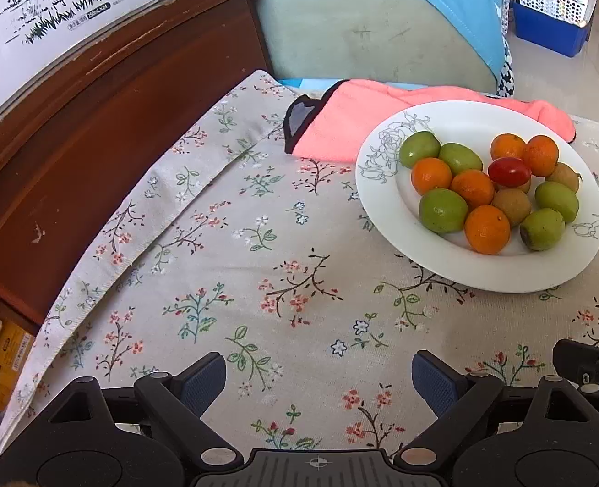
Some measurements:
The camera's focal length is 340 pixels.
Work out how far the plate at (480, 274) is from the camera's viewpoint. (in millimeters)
Looks like 186 millimeters.
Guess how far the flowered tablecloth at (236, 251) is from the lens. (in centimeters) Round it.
Somewhere near 26 centimeters.
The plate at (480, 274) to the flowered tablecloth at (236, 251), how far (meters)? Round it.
~0.17 meters
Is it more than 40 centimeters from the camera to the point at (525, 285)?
no
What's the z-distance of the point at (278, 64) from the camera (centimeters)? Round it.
About 46 centimeters from the camera.
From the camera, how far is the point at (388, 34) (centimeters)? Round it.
36 centimeters, roughly.
